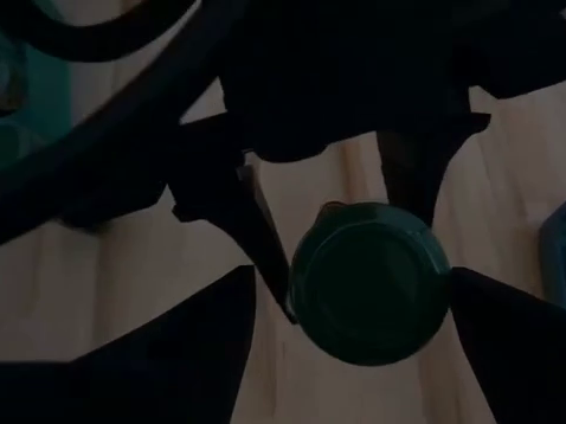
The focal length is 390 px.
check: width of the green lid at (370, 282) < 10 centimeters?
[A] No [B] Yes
[B] Yes
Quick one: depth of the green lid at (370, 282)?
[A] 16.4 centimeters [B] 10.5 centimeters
[B] 10.5 centimeters
